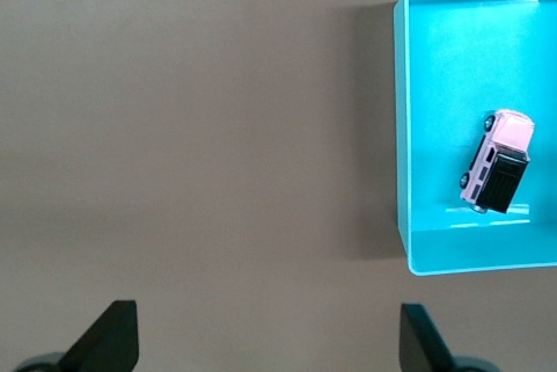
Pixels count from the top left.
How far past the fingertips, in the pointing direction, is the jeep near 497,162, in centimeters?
It's 37 centimeters.
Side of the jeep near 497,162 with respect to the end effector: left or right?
Looks like right.
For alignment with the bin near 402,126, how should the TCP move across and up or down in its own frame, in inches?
It's 5 inches right and 2 inches up in the gripper's frame.
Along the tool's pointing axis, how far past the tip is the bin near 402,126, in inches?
About 15 inches, forward only.
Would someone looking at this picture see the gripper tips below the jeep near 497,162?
Yes.
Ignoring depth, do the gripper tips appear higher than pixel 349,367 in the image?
Yes.
